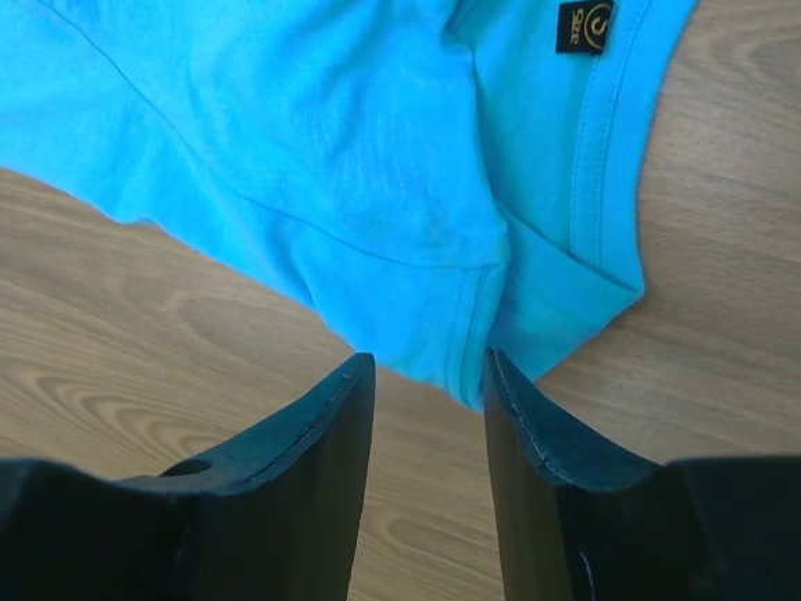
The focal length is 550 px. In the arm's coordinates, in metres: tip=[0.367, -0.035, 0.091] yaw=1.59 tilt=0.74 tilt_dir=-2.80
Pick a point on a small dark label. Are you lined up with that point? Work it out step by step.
Small dark label: pixel (585, 21)
Going straight down, the gripper lands at: (467, 325)
Error right in the picture ~ 0.037 m
Error up in the picture ~ 0.096 m
Picture right, in the arm's axes = (cos(yaw), sin(yaw)) = (cos(1.59), sin(1.59)) = (-0.019, 1.000)
Picture up, in the arm's axes = (-sin(yaw), cos(yaw)) = (-1.000, -0.019)
Move = error right * picture right + error up * picture up = 0.037 * (-0.019, 1.000) + 0.096 * (-1.000, -0.019) = (-0.097, 0.035) m
New position = tip + move = (0.367, -0.035) + (-0.097, 0.035) = (0.270, 0.000) m
Length of the move = sqrt((-0.097)**2 + 0.035**2) = 0.103 m
Lined up (within 0.02 m)? 0.103 >= 0.02, so no
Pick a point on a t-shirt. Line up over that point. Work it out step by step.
T-shirt: pixel (368, 129)
Going straight down, the gripper lands at: (467, 325)
Error right in the picture ~ -0.035 m
Error up in the picture ~ 0.067 m
Picture right, in the arm's axes = (cos(yaw), sin(yaw)) = (cos(1.59), sin(1.59)) = (-0.019, 1.000)
Picture up, in the arm's axes = (-sin(yaw), cos(yaw)) = (-1.000, -0.019)
Move = error right * picture right + error up * picture up = -0.035 * (-0.019, 1.000) + 0.067 * (-1.000, -0.019) = (-0.066, -0.036) m
New position = tip + move = (0.367, -0.035) + (-0.066, -0.036) = (0.301, -0.071) m
Length of the move = sqrt((-0.066)**2 + (-0.036)**2) = 0.075 m
Lined up before the move (within 0.02 m)? 0.075 >= 0.02, so no
